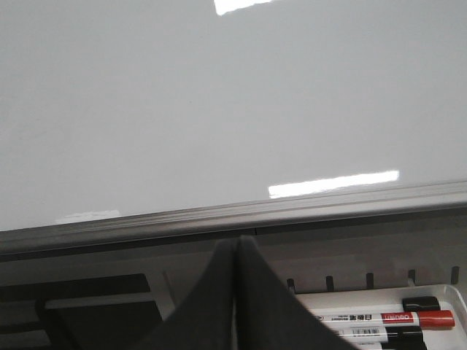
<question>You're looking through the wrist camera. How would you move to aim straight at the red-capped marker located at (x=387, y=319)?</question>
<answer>Right by 148 mm / down by 190 mm.</answer>
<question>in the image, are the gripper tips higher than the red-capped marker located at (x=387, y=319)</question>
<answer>Yes.</answer>
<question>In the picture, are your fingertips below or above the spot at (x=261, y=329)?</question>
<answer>Above.</answer>
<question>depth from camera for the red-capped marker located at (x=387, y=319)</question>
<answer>Approximately 349 mm.</answer>
